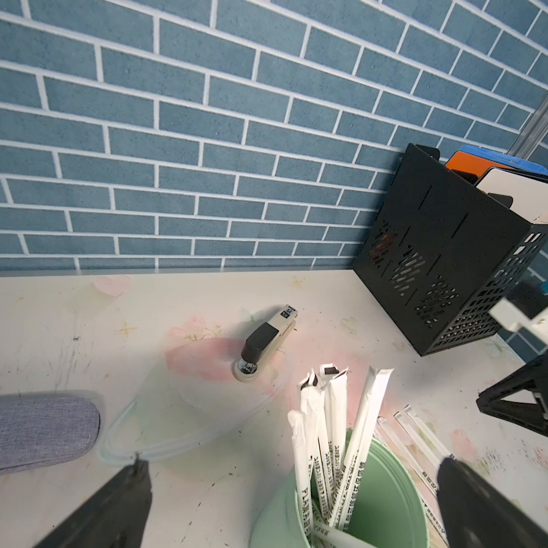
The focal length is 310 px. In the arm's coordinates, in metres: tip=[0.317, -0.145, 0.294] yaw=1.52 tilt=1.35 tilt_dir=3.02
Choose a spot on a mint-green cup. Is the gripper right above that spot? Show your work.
Mint-green cup: pixel (389, 522)
Where the gripper would land: below the image
Offset right in the image: about 0.126 m
Offset up in the image: about 0.034 m
Image right, in the arm's axes = (cos(yaw), sin(yaw)) = (cos(1.52), sin(1.52)) = (0.051, 0.999)
Image up, in the arm's axes = (-sin(yaw), cos(yaw)) = (-0.999, 0.051)
Move = offset right * image right + offset up * image up = 0.126 * (0.051, 0.999) + 0.034 * (-0.999, 0.051) = (-0.028, 0.128) m
Target = tip + move = (0.317, -0.145) + (-0.028, 0.128) = (0.289, -0.017) m
Distance to move = sqrt((-0.028)^2 + 0.128^2) = 0.131 m
Lined up (within 0.02 m)? 0.131 >= 0.02, so no
